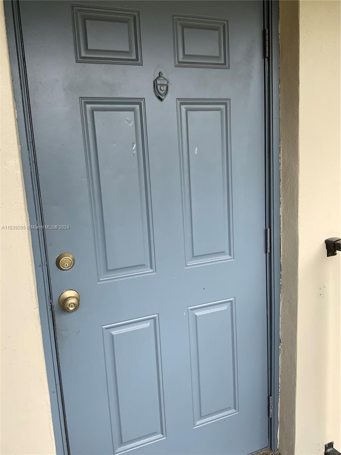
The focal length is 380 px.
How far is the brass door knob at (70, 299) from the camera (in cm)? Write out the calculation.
Endpoints: (69, 289), (69, 312)
Actual size ≈ 8.0 cm
Size in the image = 312 - 289 = 23 px
Depth = focal length · actual size / size in the image = 380 · 8.0 / 23 = 132.2 cm
